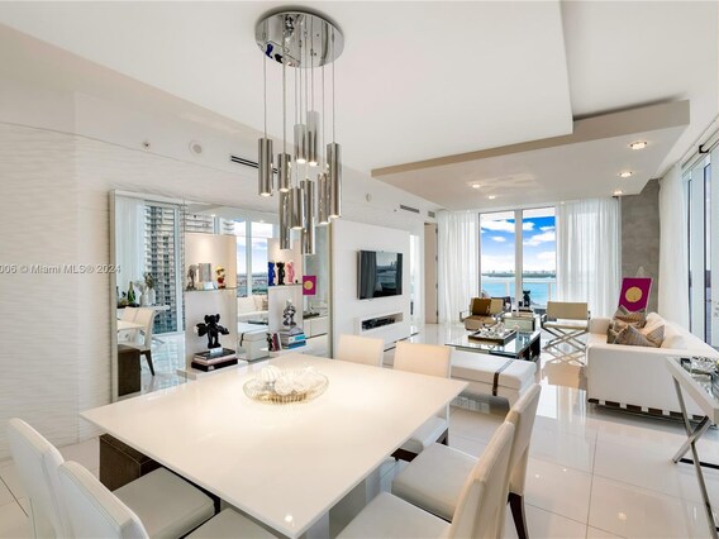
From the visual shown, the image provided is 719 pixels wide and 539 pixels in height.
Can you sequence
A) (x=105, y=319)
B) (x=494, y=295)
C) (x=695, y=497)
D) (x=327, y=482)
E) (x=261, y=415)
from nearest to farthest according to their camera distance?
(x=327, y=482) < (x=261, y=415) < (x=695, y=497) < (x=105, y=319) < (x=494, y=295)

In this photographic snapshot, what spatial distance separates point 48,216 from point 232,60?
6.44 feet

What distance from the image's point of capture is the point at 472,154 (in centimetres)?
411

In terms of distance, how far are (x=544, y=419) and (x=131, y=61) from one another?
14.2ft

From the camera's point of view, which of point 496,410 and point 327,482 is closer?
point 327,482

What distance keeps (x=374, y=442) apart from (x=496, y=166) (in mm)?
3846

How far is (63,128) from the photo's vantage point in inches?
113

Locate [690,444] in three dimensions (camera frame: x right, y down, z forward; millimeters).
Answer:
(2218, 1174, 2355)

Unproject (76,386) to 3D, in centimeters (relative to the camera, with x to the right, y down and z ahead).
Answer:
(-232, 96, 294)

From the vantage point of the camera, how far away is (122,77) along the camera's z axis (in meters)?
2.70

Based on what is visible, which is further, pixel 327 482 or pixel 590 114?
pixel 590 114

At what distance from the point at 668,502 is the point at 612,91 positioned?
119 inches

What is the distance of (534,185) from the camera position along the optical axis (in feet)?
17.5

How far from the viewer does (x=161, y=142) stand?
3425mm

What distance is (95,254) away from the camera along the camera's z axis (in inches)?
120

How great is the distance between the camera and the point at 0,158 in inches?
104

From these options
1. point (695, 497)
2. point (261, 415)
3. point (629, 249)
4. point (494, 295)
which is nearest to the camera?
point (261, 415)

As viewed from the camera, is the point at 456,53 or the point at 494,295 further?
the point at 494,295

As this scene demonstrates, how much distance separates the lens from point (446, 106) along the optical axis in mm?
2959

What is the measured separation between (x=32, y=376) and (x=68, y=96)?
2.23 meters

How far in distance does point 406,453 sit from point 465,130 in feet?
9.55

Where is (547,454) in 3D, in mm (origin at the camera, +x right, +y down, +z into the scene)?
(1440, 1418, 2702)

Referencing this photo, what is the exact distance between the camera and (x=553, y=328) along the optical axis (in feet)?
19.5
